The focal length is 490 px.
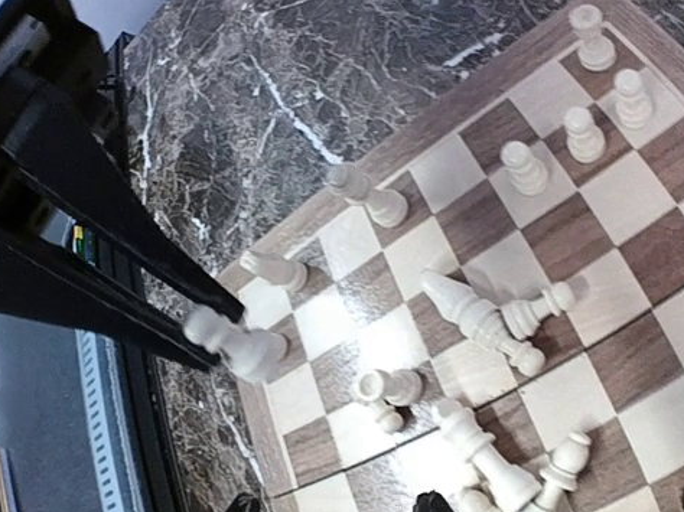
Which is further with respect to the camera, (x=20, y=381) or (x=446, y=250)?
(x=20, y=381)

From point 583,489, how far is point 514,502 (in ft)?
0.094

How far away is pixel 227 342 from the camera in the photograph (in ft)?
0.409

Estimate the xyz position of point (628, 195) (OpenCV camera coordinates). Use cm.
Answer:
(11.5, -2.5, 17.5)

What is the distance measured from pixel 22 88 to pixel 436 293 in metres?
0.164

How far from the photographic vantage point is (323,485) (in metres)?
0.223

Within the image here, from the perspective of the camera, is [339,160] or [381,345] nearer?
[381,345]

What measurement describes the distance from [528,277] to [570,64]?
0.103 metres

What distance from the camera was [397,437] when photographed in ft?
0.685

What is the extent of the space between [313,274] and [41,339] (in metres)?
0.440

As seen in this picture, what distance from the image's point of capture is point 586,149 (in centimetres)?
18.2

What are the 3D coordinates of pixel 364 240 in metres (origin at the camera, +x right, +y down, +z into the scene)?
(0.011, -0.008, 0.247)

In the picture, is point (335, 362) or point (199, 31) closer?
point (335, 362)

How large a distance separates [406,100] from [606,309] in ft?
0.572

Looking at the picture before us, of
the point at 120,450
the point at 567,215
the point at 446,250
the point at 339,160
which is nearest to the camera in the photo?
the point at 567,215

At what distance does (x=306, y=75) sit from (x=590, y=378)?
28.0cm

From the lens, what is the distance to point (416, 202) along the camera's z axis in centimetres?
23.5

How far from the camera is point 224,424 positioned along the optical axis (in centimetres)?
30.7

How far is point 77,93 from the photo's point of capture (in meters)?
0.128

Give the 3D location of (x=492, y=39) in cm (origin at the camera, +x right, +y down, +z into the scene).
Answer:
(8.8, -12.6, 26.0)

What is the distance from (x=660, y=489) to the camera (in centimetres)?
14.0

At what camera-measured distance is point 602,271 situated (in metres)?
0.175

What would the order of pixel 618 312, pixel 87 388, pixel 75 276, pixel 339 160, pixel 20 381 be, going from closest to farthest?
pixel 75 276 < pixel 618 312 < pixel 339 160 < pixel 87 388 < pixel 20 381
